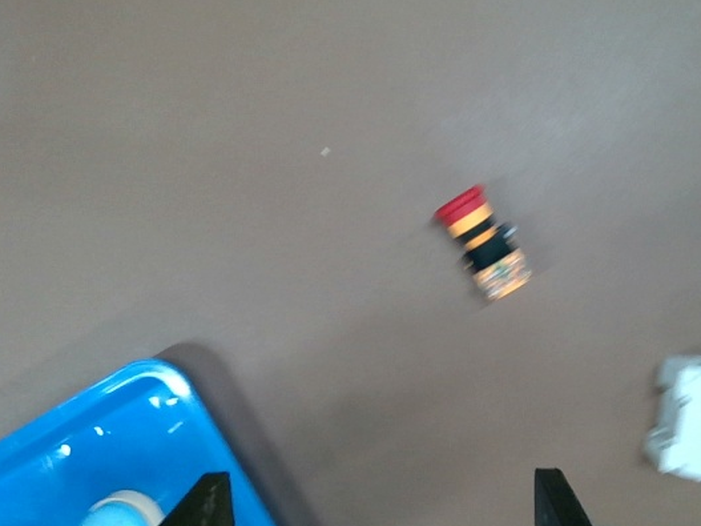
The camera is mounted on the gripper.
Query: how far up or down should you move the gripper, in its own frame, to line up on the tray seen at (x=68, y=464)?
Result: 5 inches down
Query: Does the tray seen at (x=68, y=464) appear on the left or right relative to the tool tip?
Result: left
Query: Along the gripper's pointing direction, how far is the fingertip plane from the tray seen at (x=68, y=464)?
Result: 10 inches
